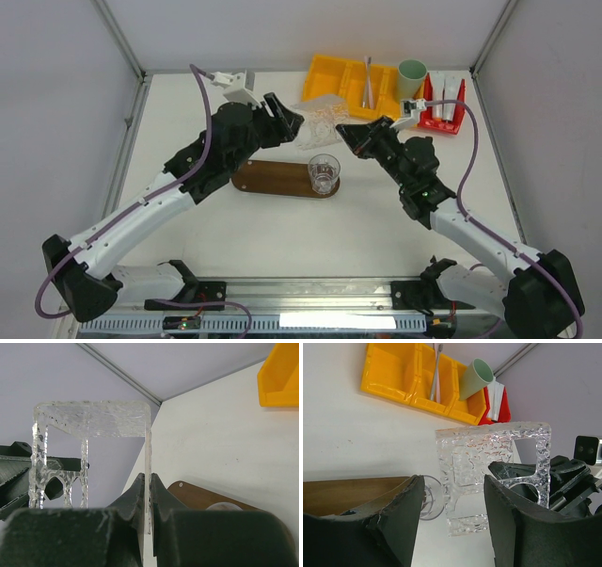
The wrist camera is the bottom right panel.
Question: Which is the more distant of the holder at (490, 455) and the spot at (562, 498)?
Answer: the spot at (562, 498)

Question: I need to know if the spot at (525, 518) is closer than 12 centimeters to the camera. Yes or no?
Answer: yes

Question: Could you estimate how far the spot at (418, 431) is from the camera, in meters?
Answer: 0.510 meters

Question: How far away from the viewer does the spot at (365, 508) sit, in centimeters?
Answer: 7.9 centimeters

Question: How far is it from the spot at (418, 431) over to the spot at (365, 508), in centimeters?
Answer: 44.5 centimeters

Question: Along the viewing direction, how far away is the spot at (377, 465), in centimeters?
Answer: 41.7 centimeters

